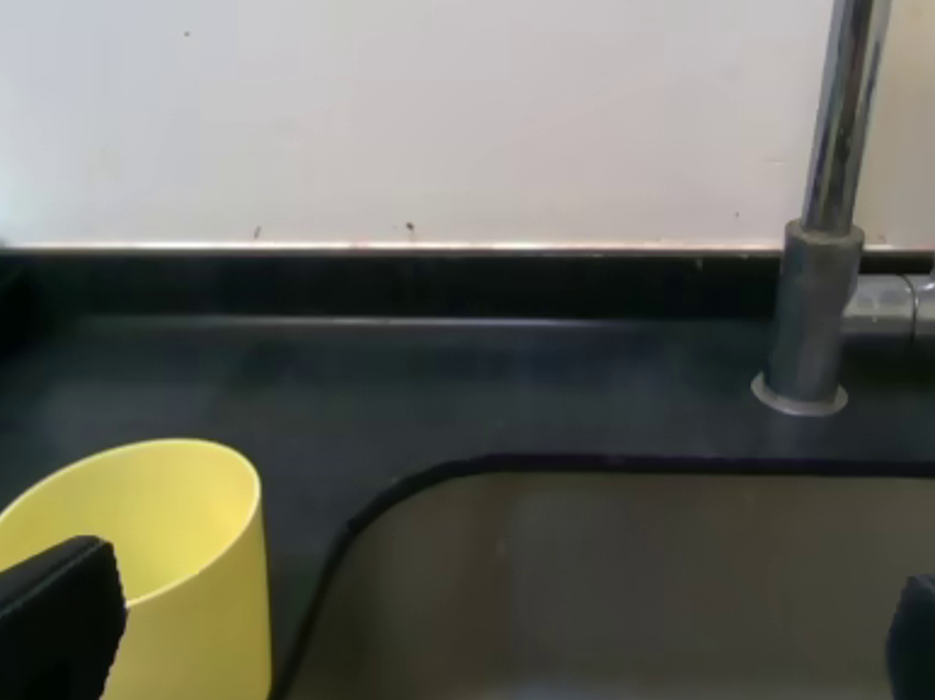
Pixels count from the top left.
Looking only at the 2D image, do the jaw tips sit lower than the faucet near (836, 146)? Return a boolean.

True.

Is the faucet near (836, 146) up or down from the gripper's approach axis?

Down.

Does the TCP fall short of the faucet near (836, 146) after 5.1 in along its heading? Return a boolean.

True

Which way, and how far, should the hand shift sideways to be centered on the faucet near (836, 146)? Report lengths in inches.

Right 5.9 in.

